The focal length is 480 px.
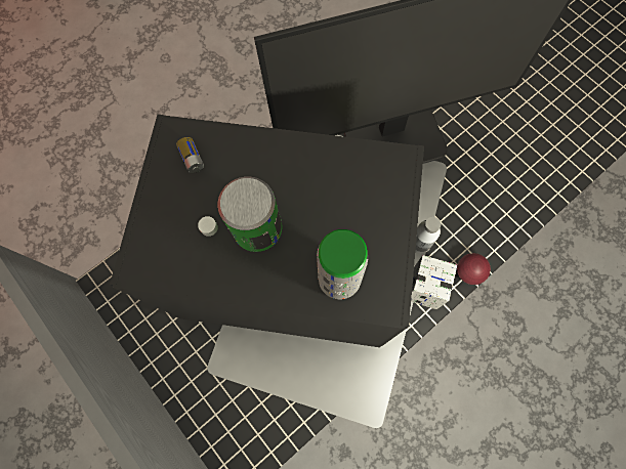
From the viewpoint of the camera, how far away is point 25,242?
71.67 inches

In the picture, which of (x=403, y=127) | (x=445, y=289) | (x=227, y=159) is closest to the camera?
(x=227, y=159)

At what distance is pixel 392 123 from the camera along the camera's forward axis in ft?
3.525

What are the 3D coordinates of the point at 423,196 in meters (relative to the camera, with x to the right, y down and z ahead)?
(0.253, -0.088, 1.083)

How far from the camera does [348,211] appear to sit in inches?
28.31

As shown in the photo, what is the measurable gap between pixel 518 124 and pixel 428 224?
41.9 centimetres

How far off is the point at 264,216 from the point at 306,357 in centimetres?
47.2

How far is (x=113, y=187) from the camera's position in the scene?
73.99 inches

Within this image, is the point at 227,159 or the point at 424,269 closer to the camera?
the point at 227,159

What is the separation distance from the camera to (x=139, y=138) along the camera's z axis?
1.943 metres

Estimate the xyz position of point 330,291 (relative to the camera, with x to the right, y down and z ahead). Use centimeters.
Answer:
(2.3, 7.6, 63.3)

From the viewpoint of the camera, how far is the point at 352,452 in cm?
156.5

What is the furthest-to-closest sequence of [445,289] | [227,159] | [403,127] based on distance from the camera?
1. [403,127]
2. [445,289]
3. [227,159]

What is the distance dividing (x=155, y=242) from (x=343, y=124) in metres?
0.479

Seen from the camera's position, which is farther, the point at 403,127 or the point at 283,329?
the point at 403,127

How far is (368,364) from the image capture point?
974 mm

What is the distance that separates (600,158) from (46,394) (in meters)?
1.831

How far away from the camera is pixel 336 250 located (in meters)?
0.550

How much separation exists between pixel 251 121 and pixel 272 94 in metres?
1.158

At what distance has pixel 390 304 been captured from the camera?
0.674 metres

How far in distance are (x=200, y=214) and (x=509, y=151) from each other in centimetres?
76.1

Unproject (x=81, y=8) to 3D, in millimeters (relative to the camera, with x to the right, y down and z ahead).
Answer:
(-1040, -1015, 2153)
